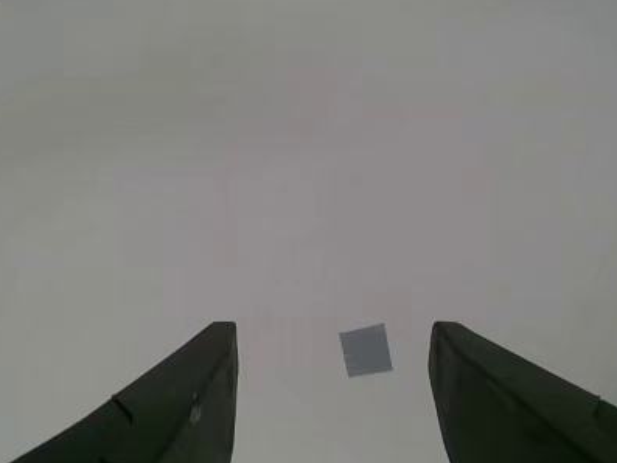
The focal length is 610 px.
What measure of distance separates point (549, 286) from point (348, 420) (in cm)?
12.0

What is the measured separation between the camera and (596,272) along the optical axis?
30.0cm

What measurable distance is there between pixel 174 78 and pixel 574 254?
245mm

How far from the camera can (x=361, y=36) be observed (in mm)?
350

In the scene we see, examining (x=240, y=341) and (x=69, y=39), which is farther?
(x=69, y=39)

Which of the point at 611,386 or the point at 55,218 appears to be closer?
the point at 611,386

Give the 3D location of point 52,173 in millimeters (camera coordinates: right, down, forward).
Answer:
(-162, -37, 376)

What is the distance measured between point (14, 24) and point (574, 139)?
358 mm

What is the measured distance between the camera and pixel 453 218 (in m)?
0.320

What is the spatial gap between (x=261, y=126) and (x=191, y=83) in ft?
0.180

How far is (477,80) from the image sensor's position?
0.331 m

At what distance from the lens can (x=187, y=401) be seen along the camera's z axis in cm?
7.1

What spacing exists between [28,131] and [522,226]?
305mm

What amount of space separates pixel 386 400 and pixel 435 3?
217mm

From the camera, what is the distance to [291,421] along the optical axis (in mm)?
316

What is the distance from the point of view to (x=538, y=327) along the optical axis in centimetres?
30.2

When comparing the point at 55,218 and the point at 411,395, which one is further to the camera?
the point at 55,218

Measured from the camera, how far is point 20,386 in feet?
1.158

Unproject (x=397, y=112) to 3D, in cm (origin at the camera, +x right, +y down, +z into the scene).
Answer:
(4.8, -6.5, 33.7)

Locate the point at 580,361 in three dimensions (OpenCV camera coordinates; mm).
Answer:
(130, 62, 295)

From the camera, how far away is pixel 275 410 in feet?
1.047
